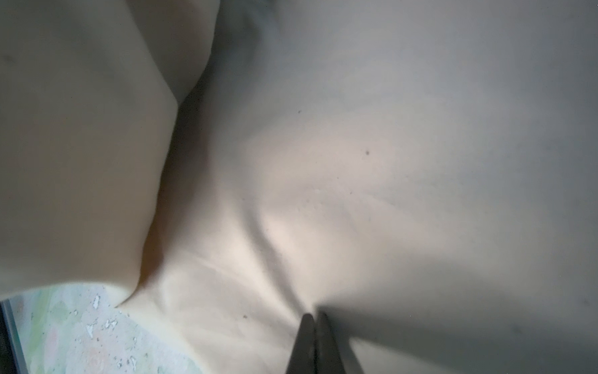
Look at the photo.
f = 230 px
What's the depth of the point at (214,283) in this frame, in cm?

Approx. 13.4cm.

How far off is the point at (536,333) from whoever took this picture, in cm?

Approx. 7.1cm.

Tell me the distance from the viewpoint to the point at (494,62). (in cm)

Approx. 8.9cm.

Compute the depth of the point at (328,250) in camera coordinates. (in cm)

Approx. 9.9cm.

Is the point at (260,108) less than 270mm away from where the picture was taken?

Yes.

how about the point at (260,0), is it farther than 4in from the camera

Yes.

